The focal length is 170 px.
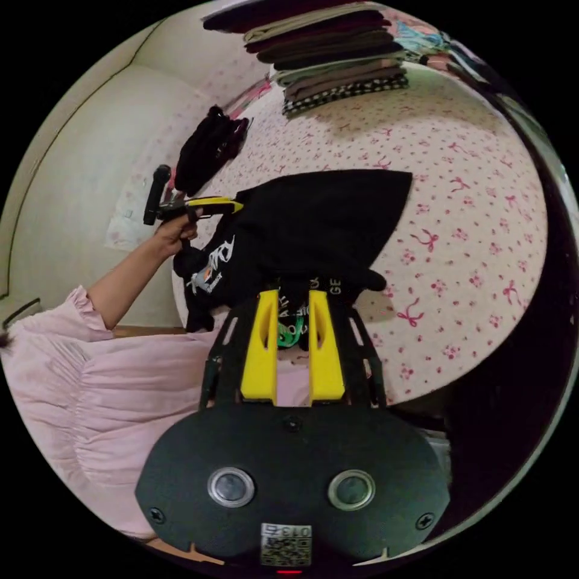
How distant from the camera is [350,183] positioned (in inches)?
8.48

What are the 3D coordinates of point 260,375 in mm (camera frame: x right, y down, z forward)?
(-12, 35, 66)

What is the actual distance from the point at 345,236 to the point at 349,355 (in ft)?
0.599

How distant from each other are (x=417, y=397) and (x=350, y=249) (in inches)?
8.04

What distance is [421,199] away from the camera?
0.164 metres

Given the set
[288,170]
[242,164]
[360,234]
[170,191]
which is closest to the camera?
[360,234]

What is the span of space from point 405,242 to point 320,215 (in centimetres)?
12.3

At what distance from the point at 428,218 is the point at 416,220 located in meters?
0.017

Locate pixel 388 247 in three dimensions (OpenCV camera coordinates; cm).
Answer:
(12.5, -5.8, 18.9)

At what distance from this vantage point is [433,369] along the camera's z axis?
13.9 centimetres

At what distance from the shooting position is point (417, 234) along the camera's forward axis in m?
0.168

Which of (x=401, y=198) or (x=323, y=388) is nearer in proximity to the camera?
(x=323, y=388)

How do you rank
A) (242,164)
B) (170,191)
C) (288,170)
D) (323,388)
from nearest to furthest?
(323,388), (288,170), (242,164), (170,191)

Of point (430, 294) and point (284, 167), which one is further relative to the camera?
point (284, 167)

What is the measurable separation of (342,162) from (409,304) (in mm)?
259

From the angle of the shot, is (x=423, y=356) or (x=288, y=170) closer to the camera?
(x=423, y=356)

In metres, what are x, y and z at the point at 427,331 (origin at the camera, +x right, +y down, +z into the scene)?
(0.156, 0.043, 0.151)

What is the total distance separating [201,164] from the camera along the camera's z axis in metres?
0.503

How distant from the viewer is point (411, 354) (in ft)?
0.518

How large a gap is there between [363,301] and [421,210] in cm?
14.7

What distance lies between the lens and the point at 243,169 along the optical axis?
42.6 centimetres

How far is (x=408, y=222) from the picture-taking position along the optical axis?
0.575 ft

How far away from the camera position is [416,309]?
162 mm
